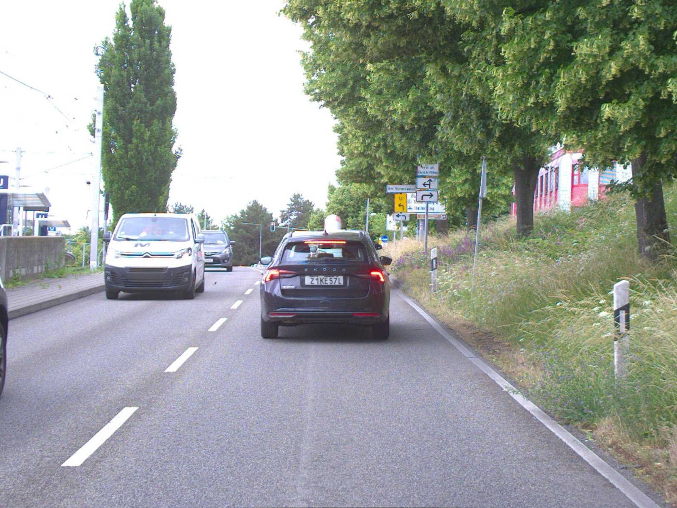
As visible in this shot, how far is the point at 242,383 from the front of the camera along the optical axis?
561 inches

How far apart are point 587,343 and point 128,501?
6.35 metres

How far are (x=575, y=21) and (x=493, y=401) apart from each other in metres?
4.87

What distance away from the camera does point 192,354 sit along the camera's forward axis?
17.2 metres

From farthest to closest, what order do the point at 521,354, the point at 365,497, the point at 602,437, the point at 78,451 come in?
the point at 521,354
the point at 602,437
the point at 78,451
the point at 365,497

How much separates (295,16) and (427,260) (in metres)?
17.3

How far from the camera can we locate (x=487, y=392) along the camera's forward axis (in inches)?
541

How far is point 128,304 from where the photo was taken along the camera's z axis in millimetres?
28735

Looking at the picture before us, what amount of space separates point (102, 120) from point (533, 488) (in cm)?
5688

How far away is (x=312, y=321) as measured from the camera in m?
18.4

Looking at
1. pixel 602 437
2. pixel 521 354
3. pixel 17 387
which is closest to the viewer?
pixel 602 437

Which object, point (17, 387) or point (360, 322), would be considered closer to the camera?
point (17, 387)

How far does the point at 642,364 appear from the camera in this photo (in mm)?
10462

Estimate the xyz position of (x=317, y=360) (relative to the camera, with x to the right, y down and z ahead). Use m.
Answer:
(-0.25, 1.23, 16.84)

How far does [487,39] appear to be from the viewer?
56.0 ft

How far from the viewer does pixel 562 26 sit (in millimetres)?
15846

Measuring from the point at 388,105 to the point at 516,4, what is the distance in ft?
54.5

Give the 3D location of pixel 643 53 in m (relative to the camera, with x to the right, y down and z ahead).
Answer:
(3.11, -2.03, 14.74)

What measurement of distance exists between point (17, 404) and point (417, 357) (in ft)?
19.9

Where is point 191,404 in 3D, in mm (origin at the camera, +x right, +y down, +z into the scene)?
(-1280, 1295, 12591)

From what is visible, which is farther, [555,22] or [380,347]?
[380,347]

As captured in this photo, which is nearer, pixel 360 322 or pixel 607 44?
pixel 607 44

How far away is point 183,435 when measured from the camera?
10705 millimetres
